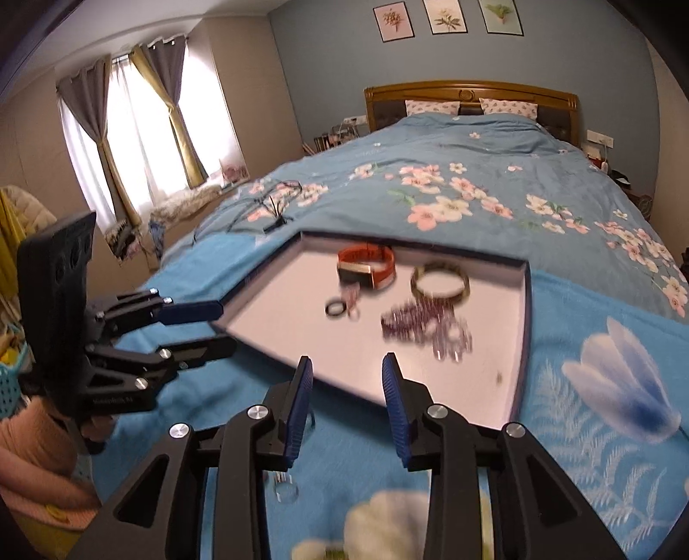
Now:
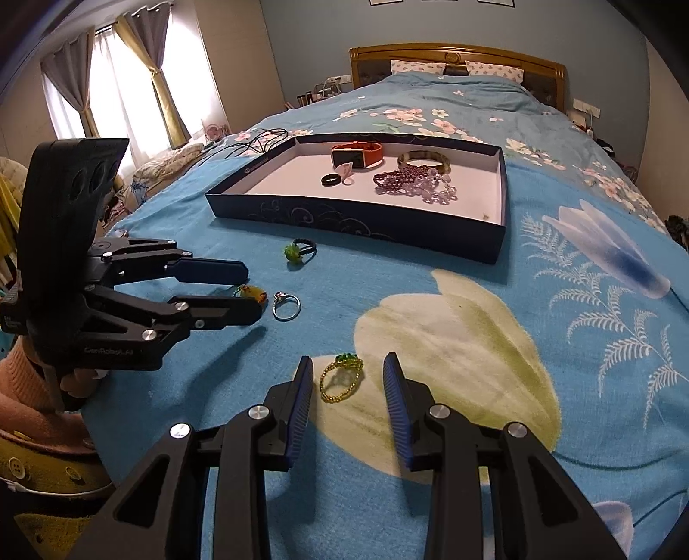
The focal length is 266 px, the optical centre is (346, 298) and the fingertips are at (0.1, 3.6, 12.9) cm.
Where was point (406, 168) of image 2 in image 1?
[419, 302]
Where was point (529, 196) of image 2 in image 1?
[554, 330]
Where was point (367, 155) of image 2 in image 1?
[376, 277]
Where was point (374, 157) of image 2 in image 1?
[385, 275]
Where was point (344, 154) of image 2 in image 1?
[351, 275]
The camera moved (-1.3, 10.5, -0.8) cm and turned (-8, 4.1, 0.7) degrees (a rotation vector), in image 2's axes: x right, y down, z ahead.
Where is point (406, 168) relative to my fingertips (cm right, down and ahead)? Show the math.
Same point in image 1: (419, 302)
Lens distortion: too large to triangulate
Depth by eye ≈ 24.6 cm
Right of the camera ≈ 6.3 cm
Down from the camera ≈ -13.5 cm
Offset = (right, down, depth) − fingertips = (6.3, -13.5, 24.6) − (0.1, 3.6, 12.9) = (6.2, -17.1, 11.7) cm
Would closing now pinch that exact spot? no
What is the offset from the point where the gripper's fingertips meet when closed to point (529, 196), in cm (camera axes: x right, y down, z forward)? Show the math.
Same point in image 1: (554, 330)
Lens distortion: too large to triangulate
Depth by eye ≈ 20.8 cm
Right of the camera ≈ 18.8 cm
Down from the camera ≈ -10.4 cm
Offset = (right, down, depth) − fingertips = (18.8, -10.4, 20.8) − (0.1, 3.6, 12.9) = (18.7, -14.0, 7.9) cm
Would closing now pinch that exact spot? no
